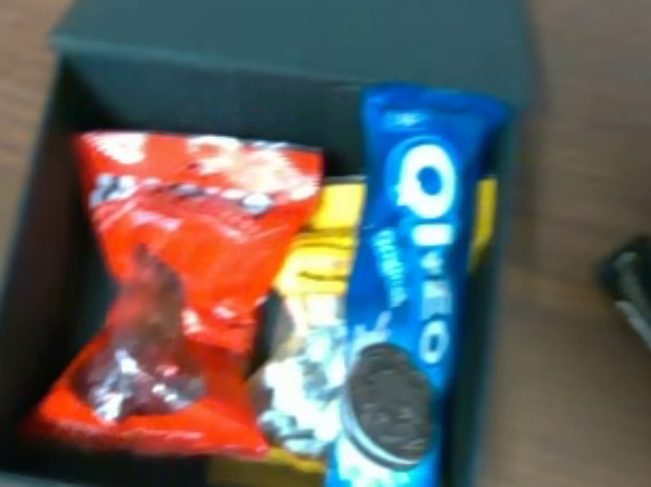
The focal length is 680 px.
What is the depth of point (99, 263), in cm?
34.7
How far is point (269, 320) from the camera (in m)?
0.32
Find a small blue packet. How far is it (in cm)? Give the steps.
Location: (429, 129)
Edge pixels: (345, 302), (457, 317)
Size in the image = sqrt((457 - 345)^2 + (317 - 302)^2) = 113 px
Physical size: about 4.4 cm
Depth = focal length * physical size / size in the image = 680 * 4.4 / 113 = 26.5 cm
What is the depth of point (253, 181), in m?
0.30
